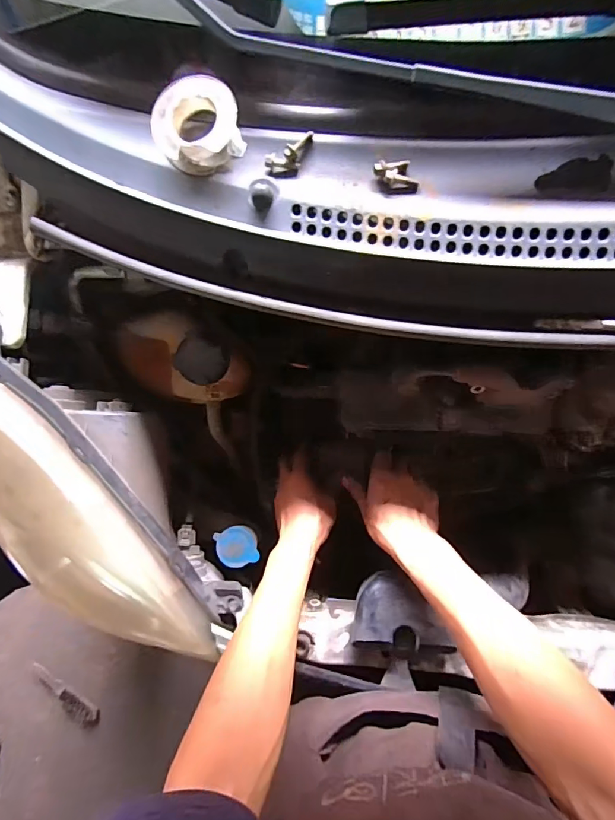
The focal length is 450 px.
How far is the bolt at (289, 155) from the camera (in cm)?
35.3
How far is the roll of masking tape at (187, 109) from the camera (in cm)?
35.5
